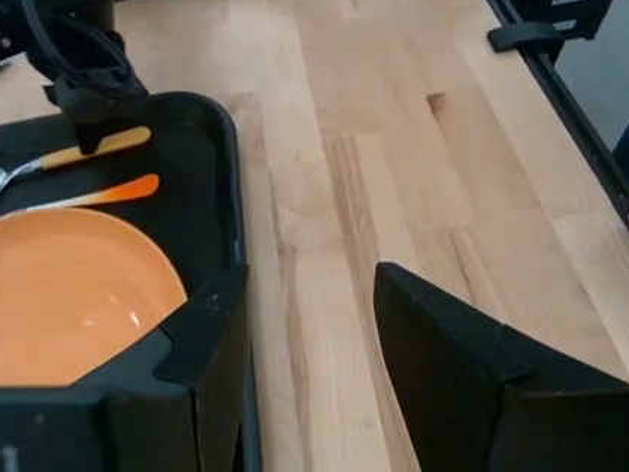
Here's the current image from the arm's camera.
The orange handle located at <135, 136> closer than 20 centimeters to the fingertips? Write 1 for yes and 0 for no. 0
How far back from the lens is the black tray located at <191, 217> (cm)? 36.7 centimeters
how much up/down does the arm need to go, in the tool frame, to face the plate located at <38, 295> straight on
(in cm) Down 12.1 centimeters
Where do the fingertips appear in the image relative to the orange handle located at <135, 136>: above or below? Below
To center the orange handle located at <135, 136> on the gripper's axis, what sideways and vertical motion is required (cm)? Left 12.9 centimeters, down 3.1 centimeters
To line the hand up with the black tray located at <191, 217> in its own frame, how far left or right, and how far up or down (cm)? Left 7.0 centimeters, down 7.7 centimeters
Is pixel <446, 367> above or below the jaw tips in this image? Below
